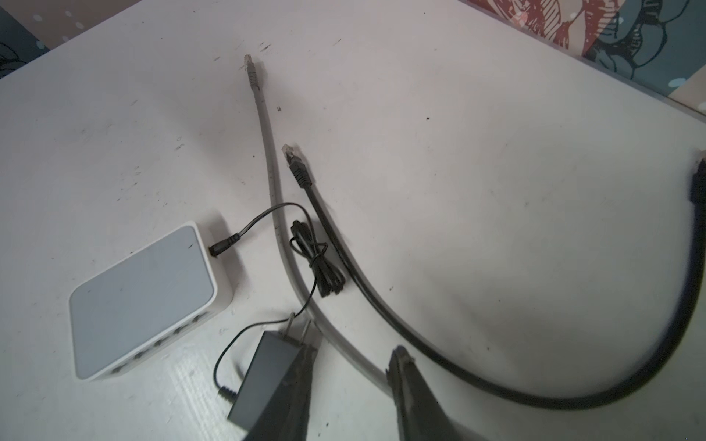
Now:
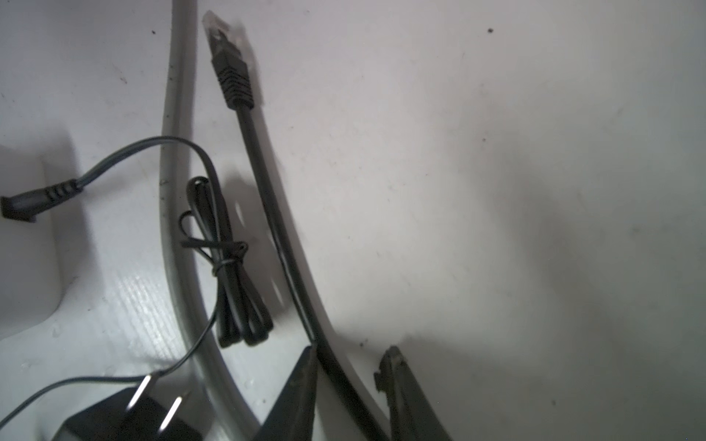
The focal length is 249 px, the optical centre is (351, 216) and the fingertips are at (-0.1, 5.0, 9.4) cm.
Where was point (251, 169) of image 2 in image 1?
[316, 213]
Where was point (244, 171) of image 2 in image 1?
[313, 214]
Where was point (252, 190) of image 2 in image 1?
[318, 224]
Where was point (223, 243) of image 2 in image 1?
[315, 246]
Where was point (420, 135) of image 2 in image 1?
[400, 178]
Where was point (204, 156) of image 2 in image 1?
[302, 207]
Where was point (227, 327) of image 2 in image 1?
[324, 285]
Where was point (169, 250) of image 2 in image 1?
[285, 258]
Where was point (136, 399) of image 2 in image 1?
[285, 329]
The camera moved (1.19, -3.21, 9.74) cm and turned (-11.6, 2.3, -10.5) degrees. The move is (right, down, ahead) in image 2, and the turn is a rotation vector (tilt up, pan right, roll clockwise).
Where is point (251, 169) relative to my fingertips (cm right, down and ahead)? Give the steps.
Match in image 1: (316, 213)
Lens distortion: small
With the camera's turn undone = (316, 213) rotated by (11.6, -2.3, 10.5) degrees = (311, 154)
Parallax in x = 311 - 251 = 60 px
Pixels from centre = 311 - 351 = -40 px
Depth = (focal length × move right - pixels from centre × move ahead) / parallax = (249 × 1.19 - (-40) × 9.74) / 60 = (296.31 - (-389.6)) / 60 = 685.91 / 60 = 11.4 cm
Right of the camera ≈ -4.6 cm
Down from the camera ≈ -2.0 cm
Offset = (right, down, depth) - fingertips = (-4.6, -2.0, 11.4) - (-0.1, 5.0, 9.4) = (-4.5, -7.0, 2.0) cm
If I closed now, would that point be between the fingertips? no
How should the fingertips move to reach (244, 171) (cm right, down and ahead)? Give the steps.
Match in image 1: (313, 214)
Lens distortion: small
With the camera's turn undone = (313, 214) rotated by (11.6, -2.3, 10.5) degrees = (307, 155)
Parallax in x = 307 - 244 = 63 px
Pixels from centre = 307 - 351 = -44 px
Depth = (focal length × move right - pixels from centre × move ahead) / parallax = (249 × 1.19 - (-44) × 9.74) / 63 = (296.31 - (-428.56)) / 63 = 724.87 / 63 = 11.5 cm
Right of the camera = (x - centre x) × depth / focal length = (244 - 351) × 11.5 / 249 = -4.9 cm
Down from the camera = (y - centre y) × depth / focal length = (171 - 216) × 11.5 / 249 = -2.1 cm
Offset = (right, down, depth) - fingertips = (-4.9, -2.1, 11.5) - (-0.1, 5.0, 9.4) = (-4.8, -7.1, 2.1) cm
If I closed now, would that point be between the fingertips? no
